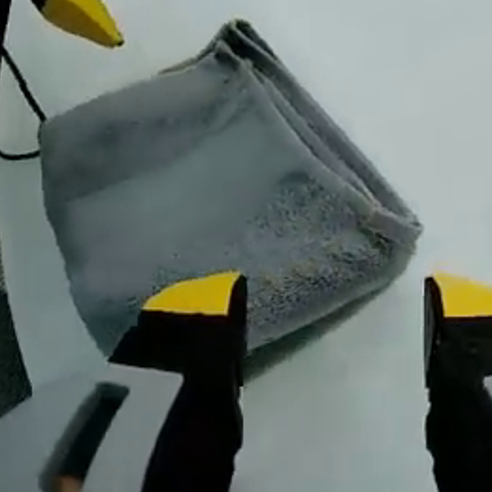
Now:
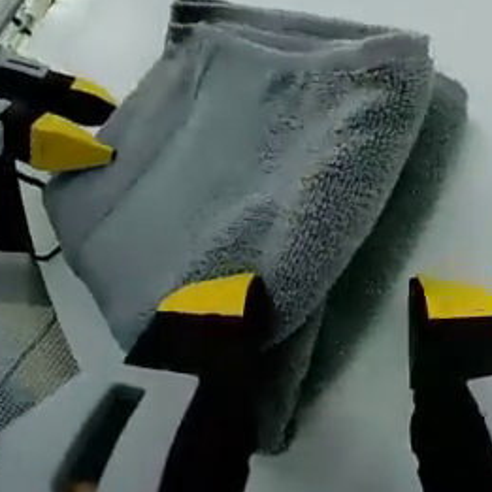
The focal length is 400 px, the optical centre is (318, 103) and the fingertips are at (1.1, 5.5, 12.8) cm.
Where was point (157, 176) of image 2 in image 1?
[157, 183]
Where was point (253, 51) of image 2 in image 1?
[283, 131]
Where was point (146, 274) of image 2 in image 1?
[123, 263]
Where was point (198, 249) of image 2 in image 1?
[182, 267]
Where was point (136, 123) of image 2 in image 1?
[150, 118]
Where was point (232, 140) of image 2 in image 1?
[237, 197]
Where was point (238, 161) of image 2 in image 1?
[236, 217]
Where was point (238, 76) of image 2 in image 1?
[262, 144]
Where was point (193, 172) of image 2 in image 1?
[192, 202]
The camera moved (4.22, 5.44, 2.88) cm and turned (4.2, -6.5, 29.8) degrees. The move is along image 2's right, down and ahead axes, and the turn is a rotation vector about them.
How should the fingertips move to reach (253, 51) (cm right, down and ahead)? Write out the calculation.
Match in image 1: (283, 131)
Lens distortion: small
With the camera's turn undone = (283, 131) rotated by (-4.2, 6.5, -29.8) degrees = (353, 162)
Shift in y = 162 - 51 = 111 px
Pixels from centre = 162 - 103 = 59 px
Depth = (focal length · move down - pixels from centre · move ahead) / shift = (400 · 5.44 - 59 · 2.88) / 111 = (2176 - 169.92) / 111 = 2006.08 / 111 = 18.1 cm
Right of the camera = (x - centre x) · depth / focal length = (253 - 318) · 18.1 / 400 = -2.9 cm
Down from the camera = (y - centre y) · depth / focal length = (51 - 103) · 18.1 / 400 = -2.4 cm
From the fingertips = (right, down, depth) - fingertips = (-2.9, -2.4, 18.1) - (1.1, 5.5, 12.8) = (-4.0, -7.9, 5.3) cm
Would the fingertips close on that exact spot? no
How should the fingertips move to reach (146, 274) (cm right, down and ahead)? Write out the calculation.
Match in image 1: (123, 263)
Lens distortion: noticeable, but triangulation still works here
With the camera's turn undone = (123, 263) rotated by (-4.2, 6.5, -29.8) degrees = (279, 356)
Shift in x = 279 - 146 = 133 px
Pixels from centre = 279 - 318 = -39 px
Depth = (focal length · move right - pixels from centre · move ahead) / shift = (400 · 4.22 - (-39) · 2.88) / 133 = (1688 - (-112.32)) / 133 = 1800.32 / 133 = 13.5 cm
Right of the camera ≈ -6.7 cm
Down from the camera ≈ 6.7 cm
From the fingertips = (right, down, depth) - fingertips = (-6.7, 6.7, 13.5) - (1.1, 5.5, 12.8) = (-7.8, 1.2, 0.7) cm
Would the fingertips close on that exact spot? no
